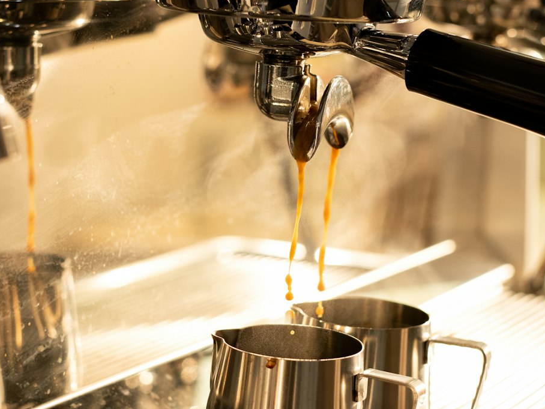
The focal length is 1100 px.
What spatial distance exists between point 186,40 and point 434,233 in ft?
1.33

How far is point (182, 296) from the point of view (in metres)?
0.74

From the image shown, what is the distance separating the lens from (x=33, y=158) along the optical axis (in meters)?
0.59

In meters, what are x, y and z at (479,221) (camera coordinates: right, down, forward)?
(0.20, 0.02, 1.08)

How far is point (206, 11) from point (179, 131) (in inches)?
7.5

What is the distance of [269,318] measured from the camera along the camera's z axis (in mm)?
797

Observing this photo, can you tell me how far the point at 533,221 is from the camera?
43.3 inches

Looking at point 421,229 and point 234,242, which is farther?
point 421,229

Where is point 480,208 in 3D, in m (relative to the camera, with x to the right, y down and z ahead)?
(0.20, 0.00, 1.08)

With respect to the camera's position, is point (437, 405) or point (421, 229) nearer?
point (437, 405)

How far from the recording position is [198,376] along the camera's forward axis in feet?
2.29

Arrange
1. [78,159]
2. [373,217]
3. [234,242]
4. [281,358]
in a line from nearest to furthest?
[281,358]
[78,159]
[234,242]
[373,217]

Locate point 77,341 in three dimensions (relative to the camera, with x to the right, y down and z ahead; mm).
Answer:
(-112, 79, 628)

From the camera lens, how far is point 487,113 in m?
0.50

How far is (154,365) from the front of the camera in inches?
26.4

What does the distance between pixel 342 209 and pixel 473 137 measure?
235 millimetres

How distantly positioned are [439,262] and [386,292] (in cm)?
11

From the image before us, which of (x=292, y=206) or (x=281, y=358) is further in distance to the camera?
(x=292, y=206)

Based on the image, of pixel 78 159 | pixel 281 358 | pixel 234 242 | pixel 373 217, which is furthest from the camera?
pixel 373 217

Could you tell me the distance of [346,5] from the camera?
1.67 ft

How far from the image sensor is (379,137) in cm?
93

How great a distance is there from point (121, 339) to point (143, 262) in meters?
0.05

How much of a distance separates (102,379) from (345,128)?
0.20 meters
